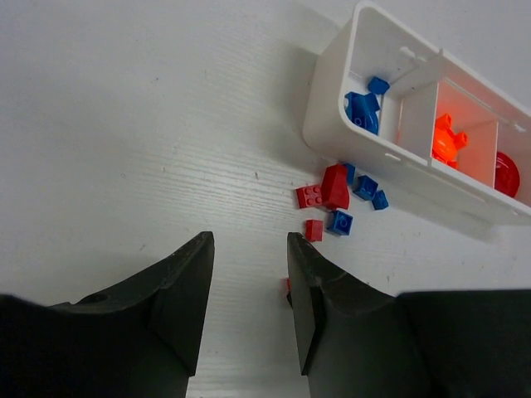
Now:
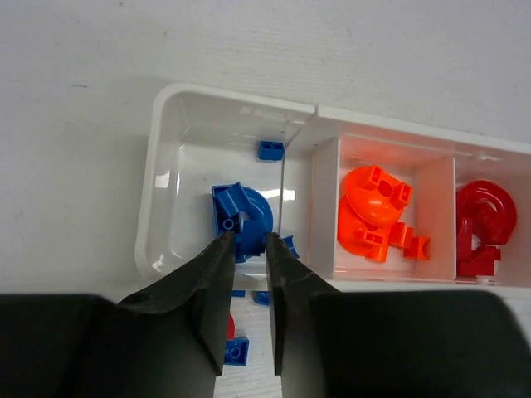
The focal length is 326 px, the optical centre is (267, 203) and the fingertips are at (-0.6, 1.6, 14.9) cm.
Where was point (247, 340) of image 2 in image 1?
[351, 217]
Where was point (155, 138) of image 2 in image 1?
[353, 39]
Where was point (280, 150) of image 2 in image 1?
[387, 86]
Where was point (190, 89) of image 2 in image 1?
[373, 7]
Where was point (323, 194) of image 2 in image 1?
[414, 125]
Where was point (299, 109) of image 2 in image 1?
[430, 46]
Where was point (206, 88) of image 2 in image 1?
[382, 11]
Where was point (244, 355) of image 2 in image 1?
[349, 226]
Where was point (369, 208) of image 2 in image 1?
[438, 144]
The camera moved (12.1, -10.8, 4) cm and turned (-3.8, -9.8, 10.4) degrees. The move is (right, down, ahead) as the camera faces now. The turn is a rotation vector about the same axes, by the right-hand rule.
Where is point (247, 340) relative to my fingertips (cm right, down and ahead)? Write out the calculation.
Match in image 1: (351, 217)
Lens distortion: small
With the camera's turn undone = (351, 217) rotated by (3.8, 9.8, -10.4) degrees = (413, 174)
Parallax in x = 413 - 247 = 166 px
Pixels from centre = 413 - 267 = 146 px
Depth = (focal length · move right - pixels from centre · move ahead) / parallax = (326 · 12.1 - 146 · 4) / 166 = (3944.6 - 584) / 166 = 3360.6 / 166 = 20.2 cm
Right of the camera = (x - centre x) · depth / focal length = (247 - 267) · 20.2 / 326 = -1.2 cm
Down from the camera = (y - centre y) · depth / focal length = (340 - 203) · 20.2 / 326 = 8.5 cm
Offset = (right, down, depth) - fingertips = (-1.2, 8.5, 20.2) - (-0.6, 1.6, 14.9) = (-0.6, 6.9, 5.3) cm
Between the fingers? no
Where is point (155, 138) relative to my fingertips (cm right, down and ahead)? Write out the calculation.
Match in image 1: (353, 39)
Lens distortion: small
With the camera's turn undone = (353, 39) rotated by (3.8, 9.8, -10.4) degrees = (383, -19)
Parallax in x = 383 - 155 = 228 px
Pixels from centre = 383 - 267 = 116 px
Depth = (focal length · move right - pixels from centre · move ahead) / parallax = (326 · 12.1 - 116 · 4) / 228 = (3944.6 - 464) / 228 = 3480.6 / 228 = 15.3 cm
Right of the camera = (x - centre x) · depth / focal length = (155 - 267) · 15.3 / 326 = -5.3 cm
Down from the camera = (y - centre y) · depth / focal length = (138 - 203) · 15.3 / 326 = -3.1 cm
Offset = (right, down, depth) - fingertips = (-5.3, -3.1, 15.3) - (-0.6, 1.6, 14.9) = (-4.7, -4.7, 0.4) cm
Between the fingers? no
